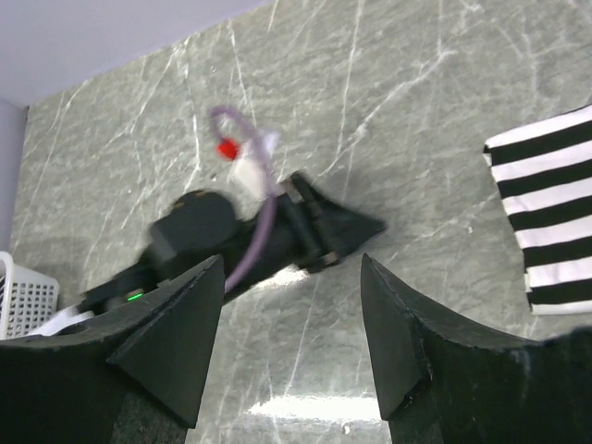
Which of these two is further from the camera: the spot at (475,122), the spot at (532,232)? Reply in plain English.
Answer: The spot at (475,122) is further away.
Which of these two is further from the camera: the spot at (199,174), the spot at (315,322)? Reply in plain English.
Answer: The spot at (199,174) is further away.
Which of these two is further from the camera: the spot at (315,129), the spot at (355,314)? Reply in plain English.
Answer: The spot at (315,129) is further away.
Measure how far the spot at (199,174) and the spot at (309,296) are from each other. Reply in plain English.
Answer: approx 26.4cm
how far away is the spot at (315,129) from the spot at (532,232)
Reply in plain English.
Answer: Straight line: 29.1cm.
